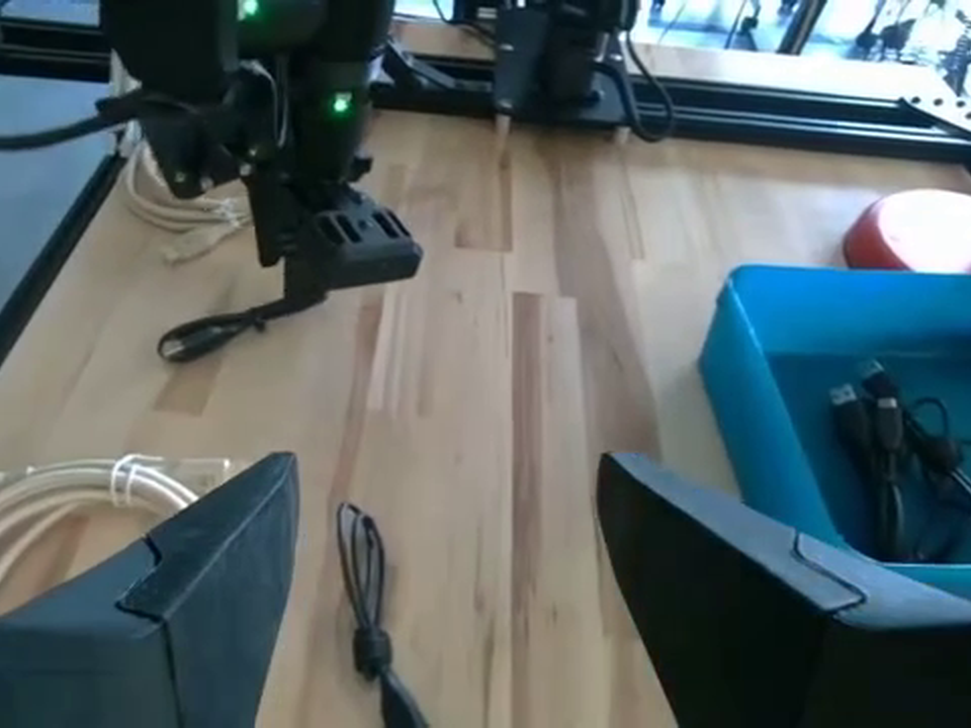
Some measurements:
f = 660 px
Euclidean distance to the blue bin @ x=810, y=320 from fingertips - 0.403 meters
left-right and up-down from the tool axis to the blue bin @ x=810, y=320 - 0.253 meters to the right, then 0.064 meters down
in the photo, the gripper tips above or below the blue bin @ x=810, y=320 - below
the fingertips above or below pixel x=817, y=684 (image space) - above
